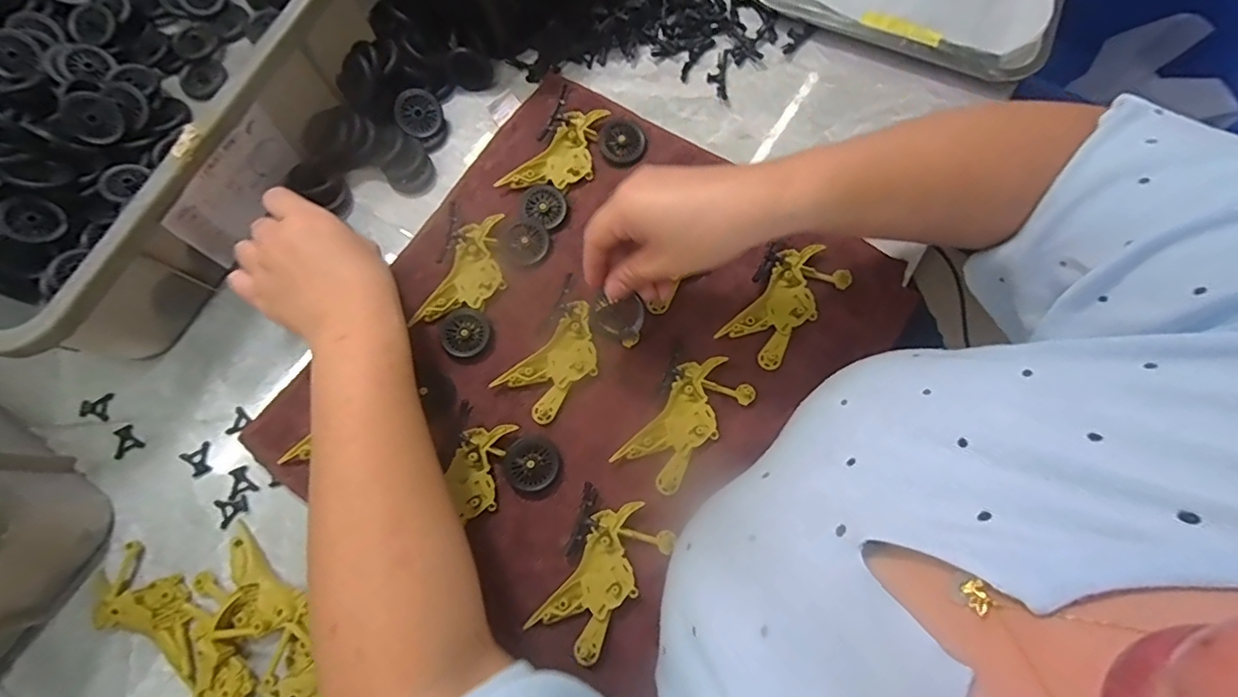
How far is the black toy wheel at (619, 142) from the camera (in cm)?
43.1
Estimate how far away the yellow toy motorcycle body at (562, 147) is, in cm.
42.4
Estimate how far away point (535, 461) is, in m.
0.368
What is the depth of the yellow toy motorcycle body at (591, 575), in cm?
35.1
